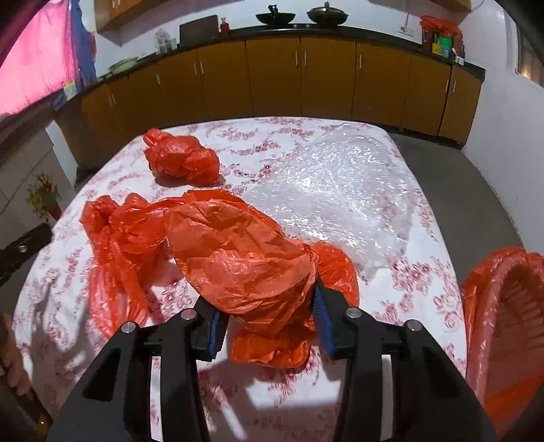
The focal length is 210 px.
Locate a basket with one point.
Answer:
(510, 299)

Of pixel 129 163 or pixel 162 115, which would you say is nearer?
pixel 129 163

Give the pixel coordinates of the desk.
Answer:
(68, 340)

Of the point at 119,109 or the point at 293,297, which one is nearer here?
the point at 293,297

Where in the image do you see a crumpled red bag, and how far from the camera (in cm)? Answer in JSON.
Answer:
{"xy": [245, 258], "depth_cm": 8.1}

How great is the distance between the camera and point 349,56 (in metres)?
1.002

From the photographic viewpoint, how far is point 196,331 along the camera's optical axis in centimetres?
6.7

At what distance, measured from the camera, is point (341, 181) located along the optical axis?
0.215 metres

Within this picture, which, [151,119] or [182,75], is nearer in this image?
[182,75]

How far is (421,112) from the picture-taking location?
1.148m

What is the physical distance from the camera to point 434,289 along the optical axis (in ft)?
0.405

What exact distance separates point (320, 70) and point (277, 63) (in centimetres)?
29.4

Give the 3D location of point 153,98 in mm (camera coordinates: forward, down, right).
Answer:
(1384, -1076, -1039)

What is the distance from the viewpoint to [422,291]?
0.410 feet

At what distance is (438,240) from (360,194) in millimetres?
95

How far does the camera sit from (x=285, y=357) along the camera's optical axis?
0.090 meters

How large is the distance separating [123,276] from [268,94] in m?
1.547

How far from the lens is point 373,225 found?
172 mm

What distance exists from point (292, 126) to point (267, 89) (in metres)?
1.264

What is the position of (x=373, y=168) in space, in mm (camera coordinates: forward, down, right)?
(225, -63, 122)
